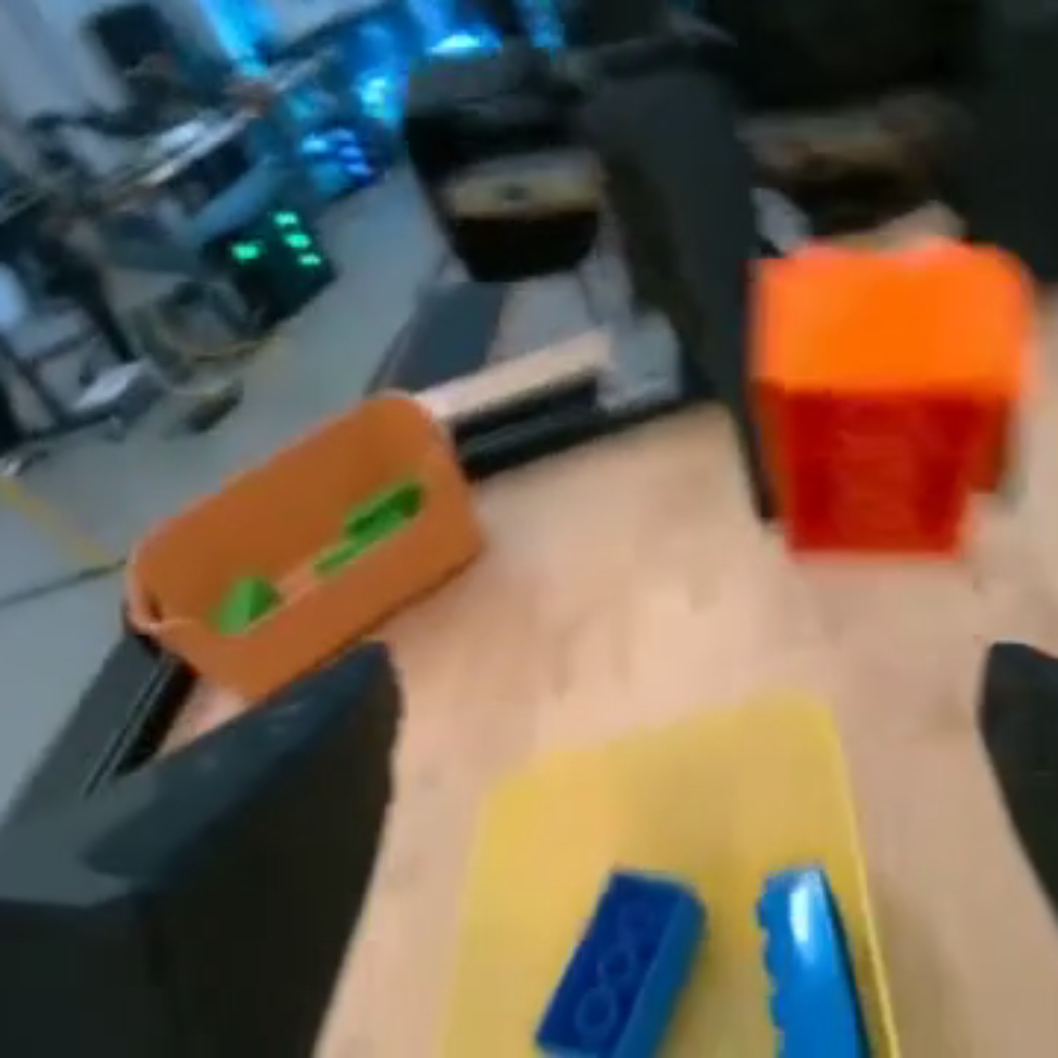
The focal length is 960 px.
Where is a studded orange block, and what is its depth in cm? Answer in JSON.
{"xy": [894, 333], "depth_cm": 10.2}
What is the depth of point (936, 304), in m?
0.10
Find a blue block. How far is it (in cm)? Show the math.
Pixel: (612, 1000)
Edges: (574, 950), (675, 998)
Size in pixels = sqrt((675 - 574)**2 + (998 - 950)**2) = 112 px
Real size ~ 3.7 cm
Depth = focal length * real size / size in pixels = 960 * 3.7 / 112 = 31.7 cm
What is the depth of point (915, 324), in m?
0.10
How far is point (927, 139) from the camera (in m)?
0.18
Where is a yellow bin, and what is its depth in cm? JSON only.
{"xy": [709, 797], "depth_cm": 32.6}
